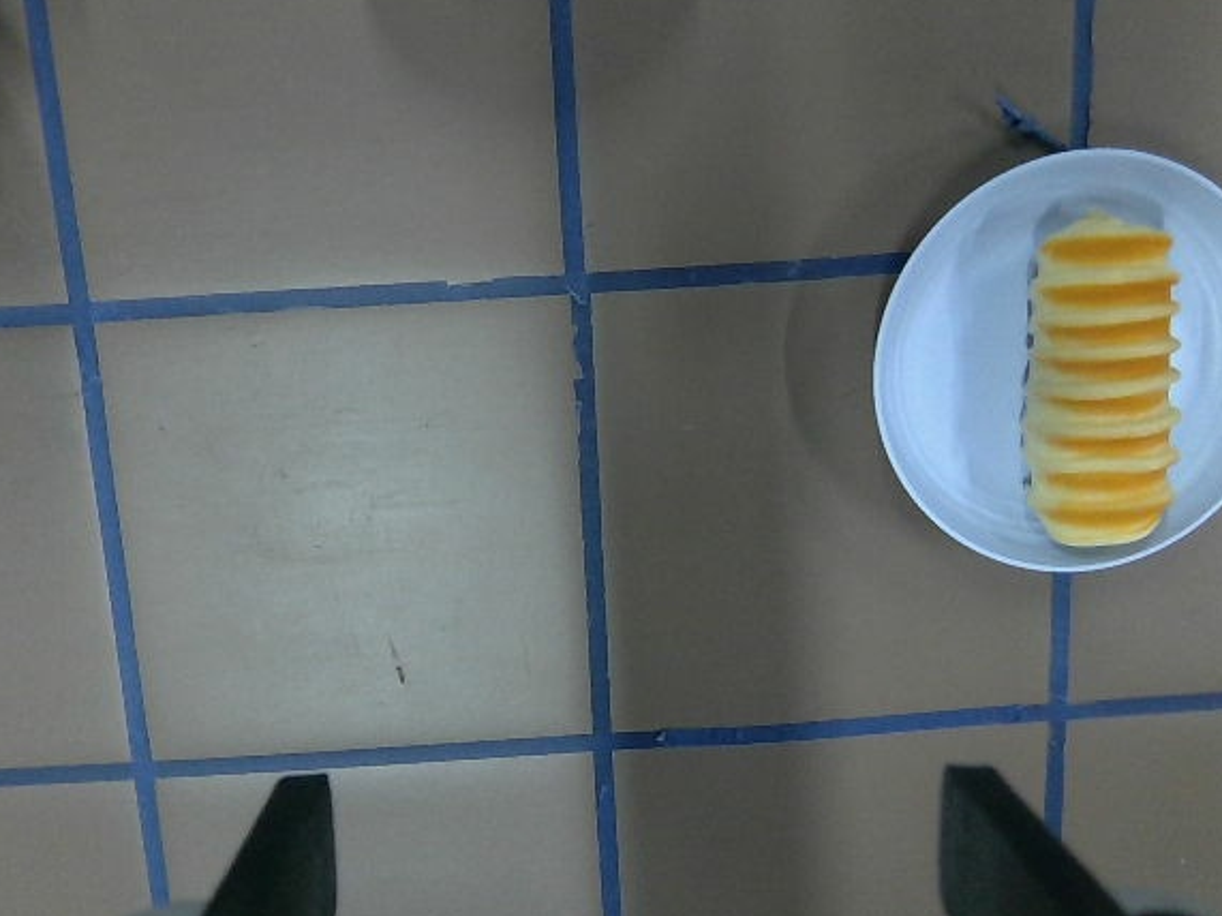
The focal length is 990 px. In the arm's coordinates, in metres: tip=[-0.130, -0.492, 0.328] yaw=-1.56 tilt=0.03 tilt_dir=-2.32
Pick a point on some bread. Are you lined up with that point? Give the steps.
Bread: pixel (1101, 392)
Where the gripper would land: (567, 458)
Offset right in the picture ≈ 0.238 m
Offset up in the picture ≈ 0.032 m
Picture right, in the arm's axes = (cos(yaw), sin(yaw)) = (cos(-1.56), sin(-1.56)) = (0.011, -1.000)
Picture up, in the arm's axes = (-sin(yaw), cos(yaw)) = (1.000, 0.011)
Move = offset right × picture right + offset up × picture up = 0.238 × (0.011, -1.000) + 0.032 × (1.000, 0.011) = (0.035, -0.238) m
New position = tip + move = (-0.130, -0.492) + (0.035, -0.238) = (-0.095, -0.730) m
Length of the move = √(0.035² + (-0.238)²) = 0.241 m
Lined up (within 0.02 m)? 0.241 ≥ 0.02, so no
